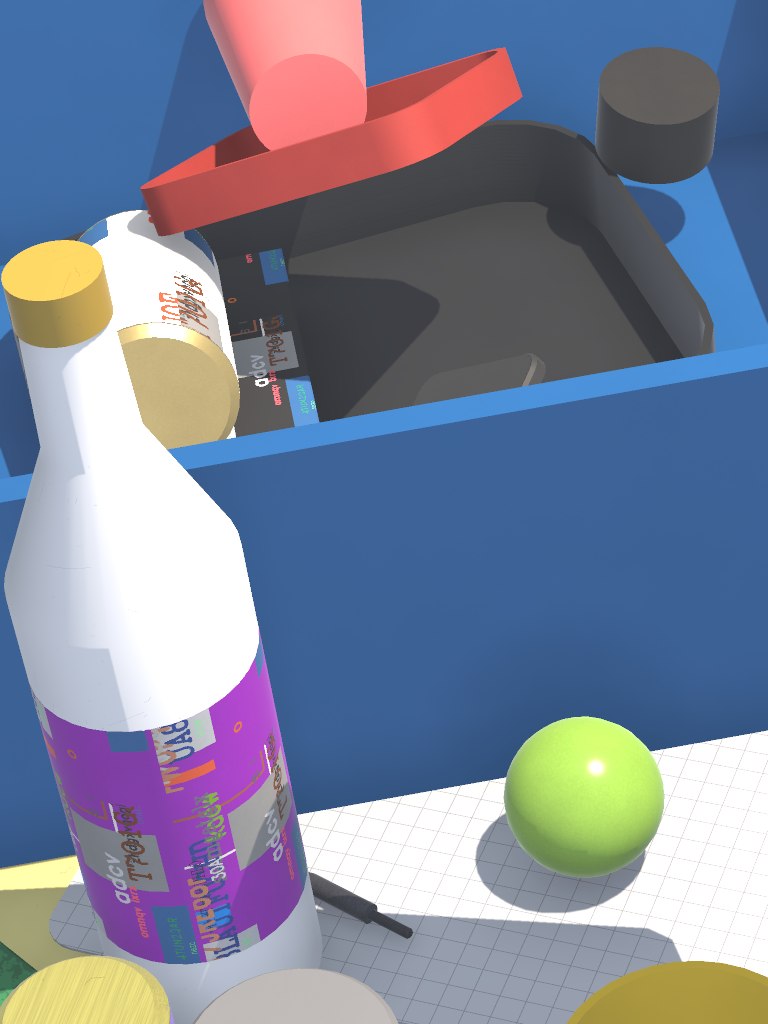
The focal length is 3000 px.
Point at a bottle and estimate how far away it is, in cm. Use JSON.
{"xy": [147, 666], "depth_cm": 92.3}
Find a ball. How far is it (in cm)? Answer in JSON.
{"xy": [584, 797], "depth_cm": 103.5}
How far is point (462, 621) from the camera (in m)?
1.06
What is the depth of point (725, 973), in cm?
92.6
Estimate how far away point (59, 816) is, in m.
1.10
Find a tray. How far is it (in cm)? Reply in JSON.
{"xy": [336, 151], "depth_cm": 116.7}
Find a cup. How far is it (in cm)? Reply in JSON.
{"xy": [293, 64], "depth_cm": 122.1}
